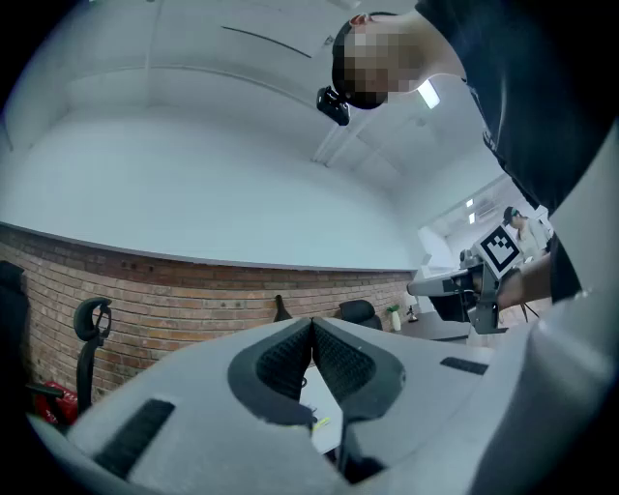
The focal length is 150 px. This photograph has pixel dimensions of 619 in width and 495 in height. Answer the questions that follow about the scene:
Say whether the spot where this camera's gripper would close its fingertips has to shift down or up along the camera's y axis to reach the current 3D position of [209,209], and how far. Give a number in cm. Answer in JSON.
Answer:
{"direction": "up", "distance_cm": 29.0}

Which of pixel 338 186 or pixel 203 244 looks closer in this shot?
pixel 203 244

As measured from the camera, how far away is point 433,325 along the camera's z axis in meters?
1.04

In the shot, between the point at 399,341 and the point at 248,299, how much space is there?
3.016 feet

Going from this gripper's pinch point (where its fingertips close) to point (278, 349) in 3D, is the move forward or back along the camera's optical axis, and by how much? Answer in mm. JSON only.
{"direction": "back", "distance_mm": 37}

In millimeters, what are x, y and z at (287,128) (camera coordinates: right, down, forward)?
(-262, -1488, 1506)

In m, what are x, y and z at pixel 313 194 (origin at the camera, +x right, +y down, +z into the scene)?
(0.048, -0.509, 1.353)

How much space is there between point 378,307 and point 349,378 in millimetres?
1616

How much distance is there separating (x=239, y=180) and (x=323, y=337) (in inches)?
46.48

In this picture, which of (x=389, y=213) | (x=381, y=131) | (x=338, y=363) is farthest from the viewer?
(x=389, y=213)

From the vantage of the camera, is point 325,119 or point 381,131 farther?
point 381,131

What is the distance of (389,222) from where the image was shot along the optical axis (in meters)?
2.06

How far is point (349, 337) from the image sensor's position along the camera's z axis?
76 millimetres

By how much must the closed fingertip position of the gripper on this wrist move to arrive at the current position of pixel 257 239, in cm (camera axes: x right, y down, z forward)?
(-32.7, -10.6, 77.2)

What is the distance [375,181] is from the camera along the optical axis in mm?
2470

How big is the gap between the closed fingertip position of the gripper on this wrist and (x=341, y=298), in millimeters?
1195

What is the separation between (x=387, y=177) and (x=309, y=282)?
2.54 metres

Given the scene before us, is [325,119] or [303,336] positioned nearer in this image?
[303,336]

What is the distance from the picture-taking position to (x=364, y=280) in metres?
1.44

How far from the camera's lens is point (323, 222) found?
125.6cm

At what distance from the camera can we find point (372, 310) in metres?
1.12

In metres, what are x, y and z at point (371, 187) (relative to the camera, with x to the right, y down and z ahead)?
(1.080, -1.042, 2.286)

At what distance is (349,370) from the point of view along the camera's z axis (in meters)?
0.07

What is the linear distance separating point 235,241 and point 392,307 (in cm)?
159.4

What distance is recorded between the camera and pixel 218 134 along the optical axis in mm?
1035

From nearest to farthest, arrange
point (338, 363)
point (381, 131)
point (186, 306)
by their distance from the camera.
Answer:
1. point (338, 363)
2. point (186, 306)
3. point (381, 131)

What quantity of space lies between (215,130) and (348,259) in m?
1.78
